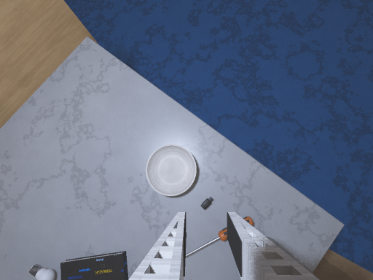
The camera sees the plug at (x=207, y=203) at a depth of 37.4 centimetres.
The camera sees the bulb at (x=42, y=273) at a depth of 36.7 centimetres.
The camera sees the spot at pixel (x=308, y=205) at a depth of 36.2 centimetres.
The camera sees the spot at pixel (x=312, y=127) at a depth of 123.8 centimetres.
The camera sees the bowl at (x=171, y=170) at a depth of 39.9 centimetres.
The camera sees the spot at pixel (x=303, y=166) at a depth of 119.5 centimetres.
